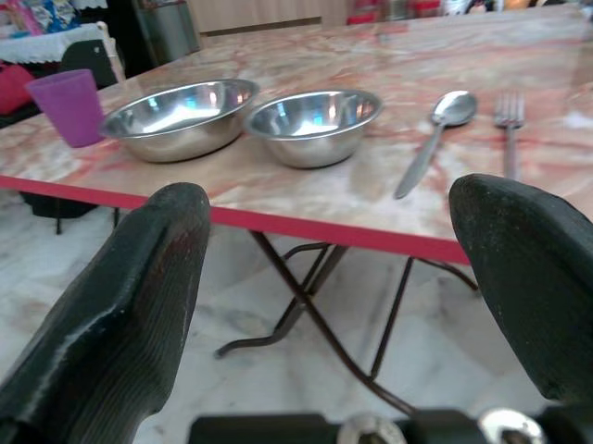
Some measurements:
| the spot at x=318, y=172 depth (from camera) | 298 mm. |
| the spot at x=225, y=55 z-depth | 835 mm. |
| nearer to lens (the spot at x=482, y=376 / the spot at x=106, y=391) | The spot at x=106, y=391. |
| further back: the spot at x=348, y=38 or the spot at x=41, y=86 | The spot at x=348, y=38. |
| lens-to-spot at x=336, y=215 distance | 246 mm. |
| estimated 3D distance, the spot at x=348, y=38 to the spot at x=41, y=86 | 593 mm. |
